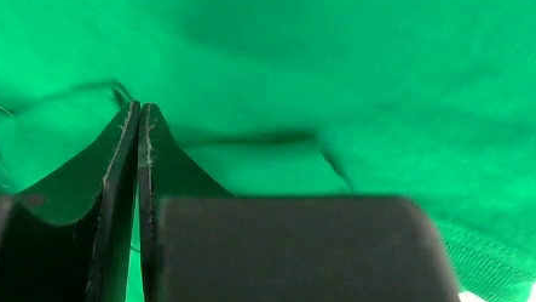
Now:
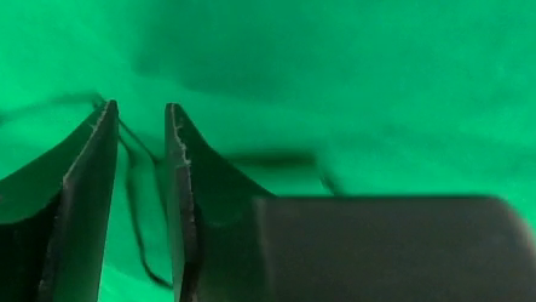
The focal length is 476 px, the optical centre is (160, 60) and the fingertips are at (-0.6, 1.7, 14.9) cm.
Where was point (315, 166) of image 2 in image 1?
[316, 142]
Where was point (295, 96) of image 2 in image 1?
[297, 74]
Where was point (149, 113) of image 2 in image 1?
[166, 98]
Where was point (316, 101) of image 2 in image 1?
[316, 79]
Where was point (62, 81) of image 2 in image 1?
[84, 69]
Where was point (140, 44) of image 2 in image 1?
[159, 31]
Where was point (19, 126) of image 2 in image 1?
[43, 113]
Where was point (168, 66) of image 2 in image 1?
[184, 50]
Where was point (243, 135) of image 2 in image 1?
[252, 113]
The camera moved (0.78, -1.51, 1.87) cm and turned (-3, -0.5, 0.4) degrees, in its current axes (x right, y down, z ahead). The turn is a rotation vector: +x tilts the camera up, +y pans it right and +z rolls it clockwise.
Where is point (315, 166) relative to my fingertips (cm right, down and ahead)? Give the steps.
Match in image 1: (316, 142)
Lens distortion: small
Corrected for the turn = (316, 142) rotated by (3, 0.5, -0.4) degrees = (320, 116)
Disparity in y = 116 − 166 = -50 px
Pixels from centre = 116 − 60 = 56 px
Depth = (focal length × move down − pixels from centre × move ahead) ÷ disparity = (476 × (-1.51) − 56 × 1.87) ÷ (-50) = (-718.76 − 104.72) ÷ (-50) = -823.48 ÷ (-50) = 16.5 cm
Right of the camera = (x − centre x) × depth ÷ focal length = (315 − 160) × 16.5 ÷ 476 = 5.4 cm
Down from the camera = (y − centre y) × depth ÷ focal length = (166 − 60) × 16.5 ÷ 476 = 3.7 cm
From the fingertips = (right, down, depth) − fingertips = (5.4, 3.7, 16.5) − (-0.6, 1.7, 14.9) = (6.0, 2.0, 1.6) cm
Between the fingers? no
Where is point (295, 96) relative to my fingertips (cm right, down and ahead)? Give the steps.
Match in image 1: (297, 74)
Lens distortion: small
Corrected for the turn = (297, 74) rotated by (3, 0.5, -0.4) degrees = (302, 48)
Disparity in y = 48 − 96 = -48 px
Pixels from centre = 48 − 60 = -12 px
Depth = (focal length × move down − pixels from centre × move ahead) ÷ disparity = (476 × (-1.51) − (-12) × 1.87) ÷ (-48) = (-718.76 − (-22.44)) ÷ (-48) = -696.32 ÷ (-48) = 14.5 cm
Right of the camera = (x − centre x) × depth ÷ focal length = (295 − 160) × 14.5 ÷ 476 = 4.1 cm
Down from the camera = (y − centre y) × depth ÷ focal length = (96 − 60) × 14.5 ÷ 476 = 1.1 cm
From the fingertips = (right, down, depth) − fingertips = (4.1, 1.1, 14.5) − (-0.6, 1.7, 14.9) = (4.7, -0.6, -0.4) cm
Between the fingers? maybe
